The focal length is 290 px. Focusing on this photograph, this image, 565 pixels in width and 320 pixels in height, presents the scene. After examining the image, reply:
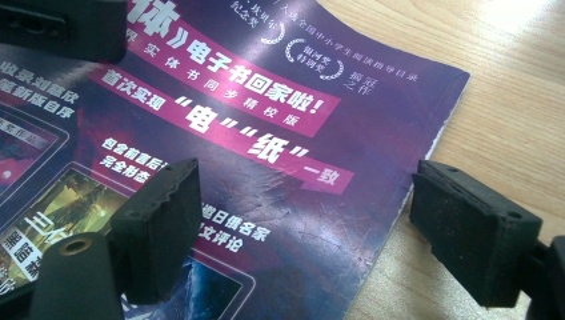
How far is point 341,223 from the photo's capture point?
9.5cm

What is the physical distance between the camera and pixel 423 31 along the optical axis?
153 mm

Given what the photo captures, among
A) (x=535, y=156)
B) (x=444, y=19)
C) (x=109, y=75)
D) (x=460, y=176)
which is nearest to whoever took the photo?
(x=460, y=176)

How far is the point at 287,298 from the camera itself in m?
0.085

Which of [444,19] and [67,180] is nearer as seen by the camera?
[67,180]

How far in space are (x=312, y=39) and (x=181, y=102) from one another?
70 mm

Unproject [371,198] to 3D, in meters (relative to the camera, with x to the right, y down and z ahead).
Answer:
(0.030, 0.013, 0.099)

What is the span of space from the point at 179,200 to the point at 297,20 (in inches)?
4.56

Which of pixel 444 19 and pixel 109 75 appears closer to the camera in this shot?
pixel 109 75

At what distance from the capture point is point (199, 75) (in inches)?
5.24

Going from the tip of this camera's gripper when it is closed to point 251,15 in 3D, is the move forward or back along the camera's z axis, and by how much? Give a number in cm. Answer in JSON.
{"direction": "forward", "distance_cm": 3.3}

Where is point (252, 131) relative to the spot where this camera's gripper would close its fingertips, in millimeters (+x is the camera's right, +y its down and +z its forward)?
(-21, -18, 5)

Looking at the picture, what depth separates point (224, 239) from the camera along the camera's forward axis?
0.314 ft

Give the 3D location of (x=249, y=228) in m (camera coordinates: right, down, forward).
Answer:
(-0.011, 0.023, 0.097)

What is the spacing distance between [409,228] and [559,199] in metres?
0.054

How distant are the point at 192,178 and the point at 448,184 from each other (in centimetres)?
6.7

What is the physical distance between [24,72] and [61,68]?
16 millimetres

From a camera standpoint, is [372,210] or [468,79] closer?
[372,210]

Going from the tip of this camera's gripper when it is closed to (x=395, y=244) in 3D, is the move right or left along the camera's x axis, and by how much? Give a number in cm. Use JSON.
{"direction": "right", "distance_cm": 3.0}

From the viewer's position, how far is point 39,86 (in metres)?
0.128

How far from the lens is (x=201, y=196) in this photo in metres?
0.105

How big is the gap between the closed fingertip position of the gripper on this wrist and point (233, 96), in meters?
0.048

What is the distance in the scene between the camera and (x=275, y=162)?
0.109 m

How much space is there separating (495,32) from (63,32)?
7.58 inches

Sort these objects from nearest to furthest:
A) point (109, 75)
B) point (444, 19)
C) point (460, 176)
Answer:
point (460, 176) → point (109, 75) → point (444, 19)

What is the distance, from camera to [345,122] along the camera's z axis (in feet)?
0.381

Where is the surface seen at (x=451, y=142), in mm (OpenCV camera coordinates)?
(68, -7, 117)
